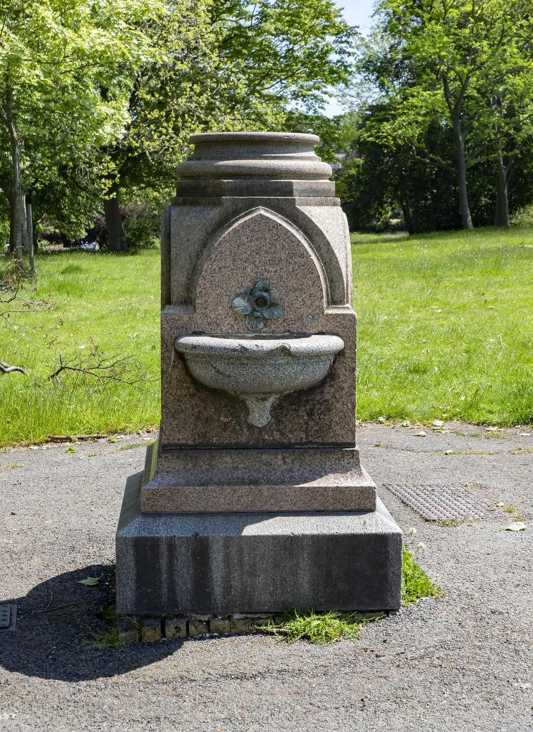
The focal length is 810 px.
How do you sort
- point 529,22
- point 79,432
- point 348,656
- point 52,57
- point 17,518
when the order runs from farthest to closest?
point 529,22 → point 52,57 → point 79,432 → point 17,518 → point 348,656

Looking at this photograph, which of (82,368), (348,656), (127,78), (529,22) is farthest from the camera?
(529,22)

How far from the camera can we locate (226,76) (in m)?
23.7

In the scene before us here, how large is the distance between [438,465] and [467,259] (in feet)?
40.5

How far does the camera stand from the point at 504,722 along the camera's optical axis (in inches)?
116

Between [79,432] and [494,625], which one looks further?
[79,432]

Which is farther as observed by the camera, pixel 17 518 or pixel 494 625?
pixel 17 518

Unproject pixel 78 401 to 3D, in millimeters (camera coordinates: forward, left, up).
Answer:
(7344, 1708, -323)

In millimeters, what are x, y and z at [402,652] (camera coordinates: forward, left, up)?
(3400, -571, -1202)

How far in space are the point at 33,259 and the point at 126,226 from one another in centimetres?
1475

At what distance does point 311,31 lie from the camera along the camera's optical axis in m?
29.3

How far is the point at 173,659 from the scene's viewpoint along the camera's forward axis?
340 cm

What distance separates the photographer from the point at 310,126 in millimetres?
31719

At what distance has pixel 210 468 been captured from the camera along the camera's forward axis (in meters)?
3.76

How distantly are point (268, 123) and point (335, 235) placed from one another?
68.7 ft

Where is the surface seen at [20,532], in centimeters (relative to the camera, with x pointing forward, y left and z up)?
(475, 144, -97)

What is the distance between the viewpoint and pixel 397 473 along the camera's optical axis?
5.80 metres

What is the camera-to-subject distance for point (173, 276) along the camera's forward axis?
3.70 m

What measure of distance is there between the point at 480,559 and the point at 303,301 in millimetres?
1740

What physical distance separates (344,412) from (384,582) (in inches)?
31.4

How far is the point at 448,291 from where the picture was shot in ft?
45.1

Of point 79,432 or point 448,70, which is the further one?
point 448,70

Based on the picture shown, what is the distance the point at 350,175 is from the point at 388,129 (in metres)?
9.18
